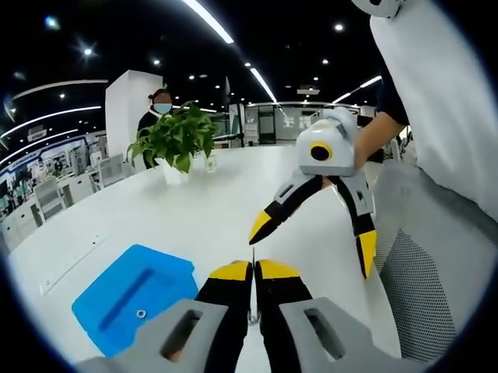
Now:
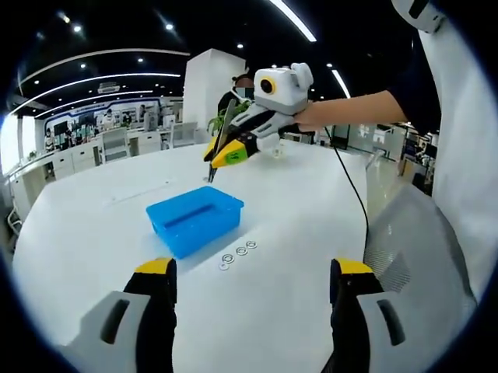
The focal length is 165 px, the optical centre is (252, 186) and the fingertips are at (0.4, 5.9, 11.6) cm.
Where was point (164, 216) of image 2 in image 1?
[97, 310]
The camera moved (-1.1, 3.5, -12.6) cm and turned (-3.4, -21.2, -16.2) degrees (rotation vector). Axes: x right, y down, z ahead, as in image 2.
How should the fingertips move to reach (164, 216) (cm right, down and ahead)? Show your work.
Same point in image 1: (97, 310)
Lens distortion: too large to triangulate
Estimated depth ≈ 30.3 cm
Right of the camera ≈ -18.2 cm
Down from the camera ≈ 6.1 cm
From the fingertips = (right, down, depth) - fingertips = (-18.2, 6.1, 30.3) - (0.4, 5.9, 11.6) = (-18.6, 0.2, 18.7) cm
Between the fingers? no
